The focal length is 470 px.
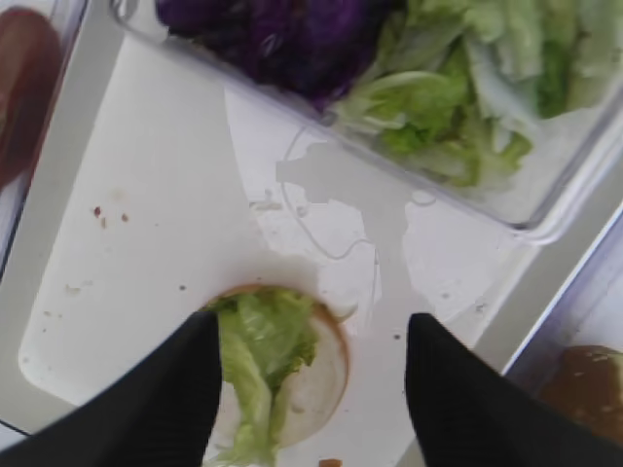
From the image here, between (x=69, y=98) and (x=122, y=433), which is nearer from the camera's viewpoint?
(x=122, y=433)

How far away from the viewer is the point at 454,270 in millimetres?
249

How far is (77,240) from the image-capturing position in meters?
0.264

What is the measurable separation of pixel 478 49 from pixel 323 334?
0.503 ft

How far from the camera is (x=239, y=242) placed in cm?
25.5

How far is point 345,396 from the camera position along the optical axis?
0.273 metres

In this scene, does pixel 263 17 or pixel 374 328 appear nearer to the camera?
pixel 263 17

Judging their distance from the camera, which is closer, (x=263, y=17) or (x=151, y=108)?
(x=263, y=17)

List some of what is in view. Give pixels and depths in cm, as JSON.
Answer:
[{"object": "leaf", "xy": [261, 336], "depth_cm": 22.7}]

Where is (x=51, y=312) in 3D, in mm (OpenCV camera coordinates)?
(-152, 55, 278)

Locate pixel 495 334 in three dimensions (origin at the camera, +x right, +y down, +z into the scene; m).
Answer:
(0.095, 0.060, 0.249)

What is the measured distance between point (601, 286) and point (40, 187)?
28.8 centimetres

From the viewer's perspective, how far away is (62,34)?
223mm

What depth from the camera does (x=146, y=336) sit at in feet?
0.902

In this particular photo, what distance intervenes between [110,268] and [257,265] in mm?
83

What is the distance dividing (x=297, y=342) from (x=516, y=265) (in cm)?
11.9

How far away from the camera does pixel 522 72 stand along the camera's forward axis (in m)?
0.187

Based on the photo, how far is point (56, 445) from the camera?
0.065 m
